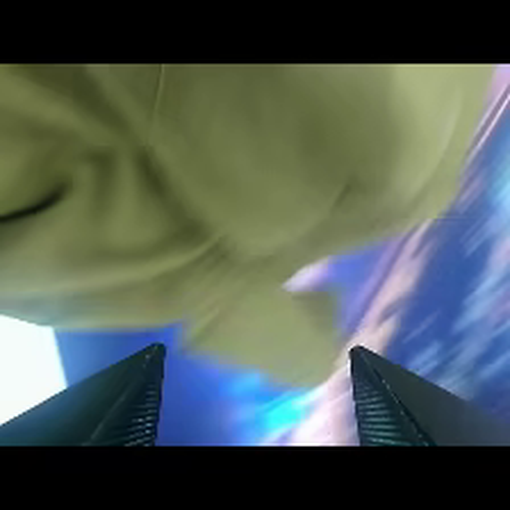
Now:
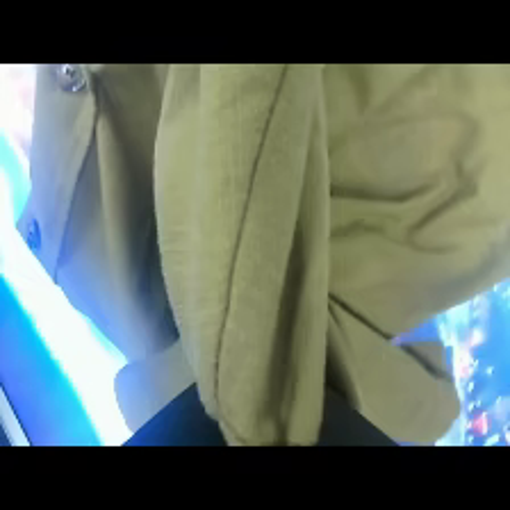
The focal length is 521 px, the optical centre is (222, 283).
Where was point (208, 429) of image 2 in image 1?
on the gripper
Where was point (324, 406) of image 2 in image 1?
on the gripper
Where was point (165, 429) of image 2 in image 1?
on the gripper
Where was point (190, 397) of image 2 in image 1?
on the gripper
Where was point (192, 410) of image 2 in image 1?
on the gripper
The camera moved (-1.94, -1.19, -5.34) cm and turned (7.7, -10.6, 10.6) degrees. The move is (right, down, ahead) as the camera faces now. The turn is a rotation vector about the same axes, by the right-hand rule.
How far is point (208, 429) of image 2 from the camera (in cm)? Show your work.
Same point in image 1: it moves with the camera, so can't triangulate
Depth ≈ 10.6 cm
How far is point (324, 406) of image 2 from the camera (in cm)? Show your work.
Same point in image 1: it moves with the camera, so can't triangulate
Depth ≈ 11.8 cm
